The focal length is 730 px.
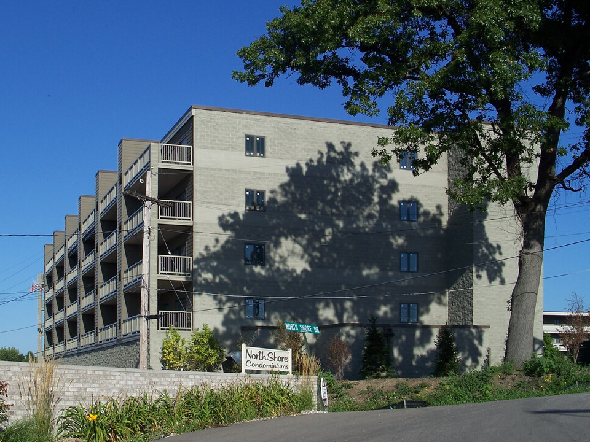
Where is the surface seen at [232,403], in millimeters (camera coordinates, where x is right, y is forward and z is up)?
(-1648, 19265, -4831)

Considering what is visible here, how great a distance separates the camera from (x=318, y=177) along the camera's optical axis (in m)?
39.9

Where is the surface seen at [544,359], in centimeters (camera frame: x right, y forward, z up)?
(824, 2405, -457)

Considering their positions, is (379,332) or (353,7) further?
(379,332)

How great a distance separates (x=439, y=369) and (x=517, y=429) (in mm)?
22730

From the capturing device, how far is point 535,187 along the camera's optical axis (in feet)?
88.3

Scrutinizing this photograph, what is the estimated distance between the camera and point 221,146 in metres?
37.6

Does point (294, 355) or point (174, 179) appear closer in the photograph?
point (294, 355)

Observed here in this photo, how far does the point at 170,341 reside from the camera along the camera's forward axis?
113ft

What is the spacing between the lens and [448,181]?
42316mm

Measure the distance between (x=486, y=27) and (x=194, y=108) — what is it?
17.6 metres

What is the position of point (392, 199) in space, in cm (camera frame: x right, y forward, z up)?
(553, 4141, 120)

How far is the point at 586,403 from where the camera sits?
1611cm

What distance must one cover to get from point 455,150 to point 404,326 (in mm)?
11649

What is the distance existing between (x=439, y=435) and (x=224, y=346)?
78.2ft

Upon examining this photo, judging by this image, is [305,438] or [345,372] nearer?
[305,438]

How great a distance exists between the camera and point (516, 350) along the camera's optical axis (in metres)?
25.9

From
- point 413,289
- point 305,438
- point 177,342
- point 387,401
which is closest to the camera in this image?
point 305,438

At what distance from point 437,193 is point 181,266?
15575 mm

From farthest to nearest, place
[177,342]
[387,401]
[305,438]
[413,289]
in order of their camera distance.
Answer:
[413,289] → [177,342] → [387,401] → [305,438]

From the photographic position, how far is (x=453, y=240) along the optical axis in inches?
1620

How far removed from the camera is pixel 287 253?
127ft

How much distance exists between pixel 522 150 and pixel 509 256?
47.6 ft
